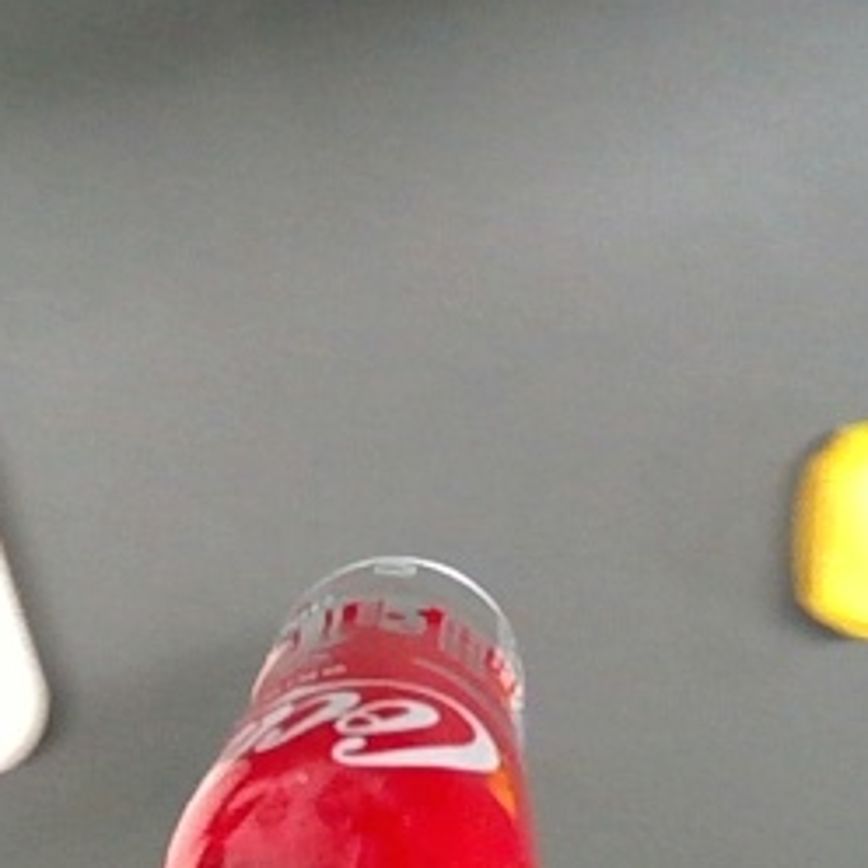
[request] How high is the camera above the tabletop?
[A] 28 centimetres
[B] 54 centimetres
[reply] [B] 54 centimetres
